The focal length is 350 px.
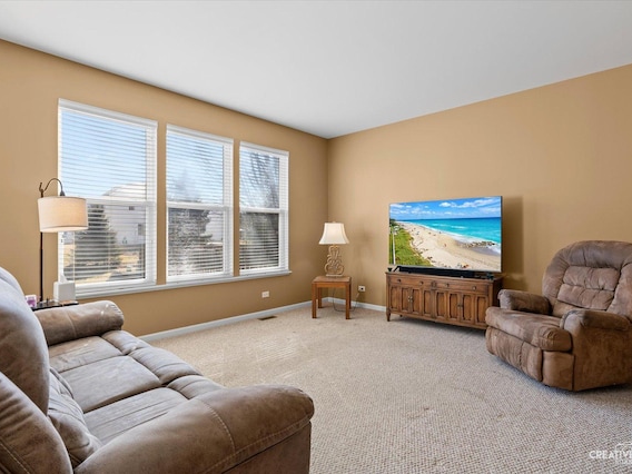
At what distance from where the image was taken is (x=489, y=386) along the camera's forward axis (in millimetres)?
2721

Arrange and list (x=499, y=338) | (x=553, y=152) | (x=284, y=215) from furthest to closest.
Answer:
(x=284, y=215) → (x=553, y=152) → (x=499, y=338)

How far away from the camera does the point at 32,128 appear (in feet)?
10.4

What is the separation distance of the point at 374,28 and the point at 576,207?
281cm

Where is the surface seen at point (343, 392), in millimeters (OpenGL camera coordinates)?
(205, -1167, -2650)

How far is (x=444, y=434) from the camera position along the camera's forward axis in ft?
6.81

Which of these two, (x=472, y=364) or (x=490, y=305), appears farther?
(x=490, y=305)

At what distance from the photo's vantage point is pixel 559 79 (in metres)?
3.74

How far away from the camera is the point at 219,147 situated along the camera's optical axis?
4.61 m

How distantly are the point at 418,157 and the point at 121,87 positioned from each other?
3.71m

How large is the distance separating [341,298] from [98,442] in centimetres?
493

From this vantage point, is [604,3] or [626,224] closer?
[604,3]

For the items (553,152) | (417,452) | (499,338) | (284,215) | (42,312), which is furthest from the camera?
(284,215)

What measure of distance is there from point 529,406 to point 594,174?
258 cm

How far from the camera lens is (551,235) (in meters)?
3.88

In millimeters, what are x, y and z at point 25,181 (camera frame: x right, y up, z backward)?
(-2557, 484, -3128)

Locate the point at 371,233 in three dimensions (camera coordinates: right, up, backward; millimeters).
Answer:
(859, 60, -5488)

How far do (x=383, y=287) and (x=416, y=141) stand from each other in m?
2.18

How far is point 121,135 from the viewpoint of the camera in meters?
3.73

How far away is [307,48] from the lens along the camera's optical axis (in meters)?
3.10

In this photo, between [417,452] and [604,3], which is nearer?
[417,452]

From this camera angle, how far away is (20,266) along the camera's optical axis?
311 cm

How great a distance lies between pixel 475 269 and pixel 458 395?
6.33 ft
